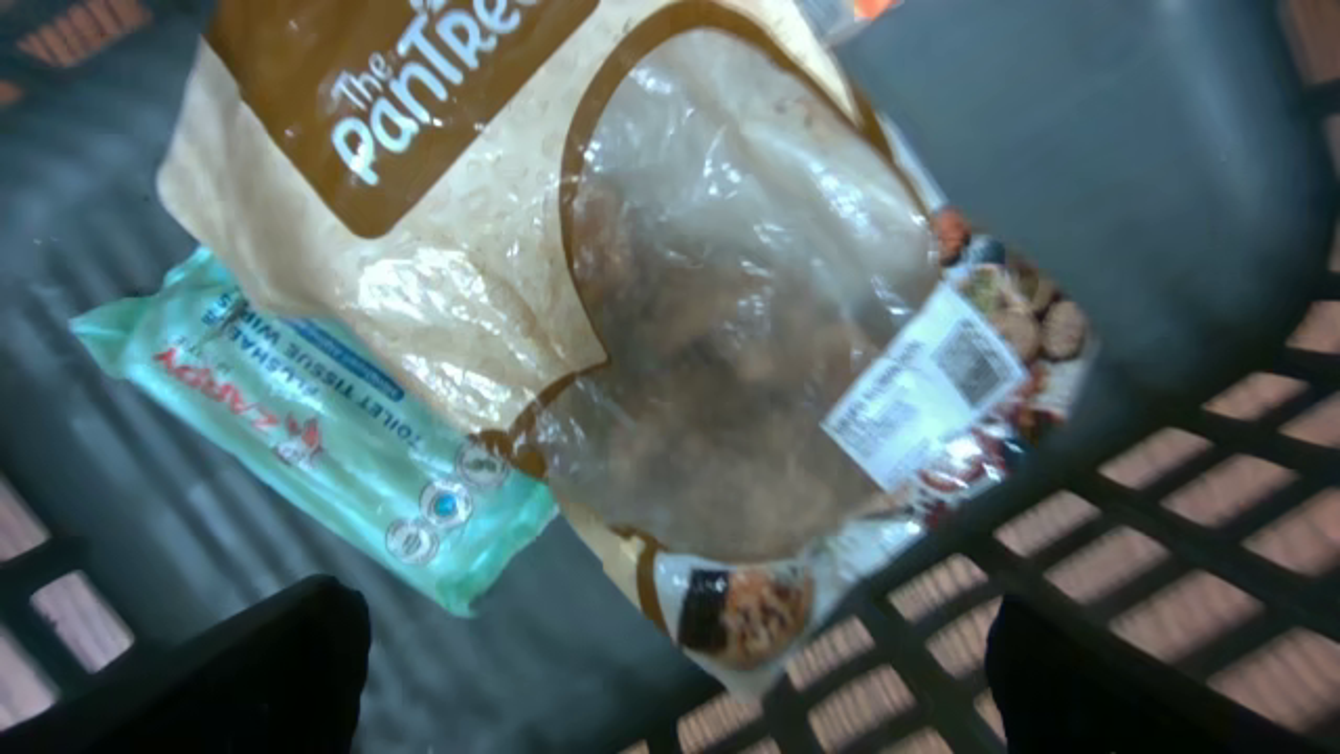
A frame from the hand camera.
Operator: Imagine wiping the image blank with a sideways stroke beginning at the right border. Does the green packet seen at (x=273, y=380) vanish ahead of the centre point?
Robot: no
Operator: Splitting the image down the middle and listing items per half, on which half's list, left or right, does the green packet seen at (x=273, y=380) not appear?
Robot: right
